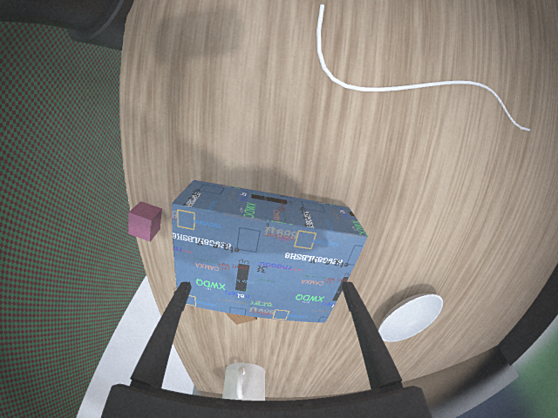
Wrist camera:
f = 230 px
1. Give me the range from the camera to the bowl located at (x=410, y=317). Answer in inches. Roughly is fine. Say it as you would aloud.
thirteen inches
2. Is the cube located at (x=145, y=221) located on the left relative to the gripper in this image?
yes
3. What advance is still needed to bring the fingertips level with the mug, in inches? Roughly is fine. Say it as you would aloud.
two inches
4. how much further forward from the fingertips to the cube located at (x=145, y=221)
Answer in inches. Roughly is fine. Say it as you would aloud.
three inches
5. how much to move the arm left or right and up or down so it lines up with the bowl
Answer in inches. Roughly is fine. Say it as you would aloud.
ten inches right, eight inches down
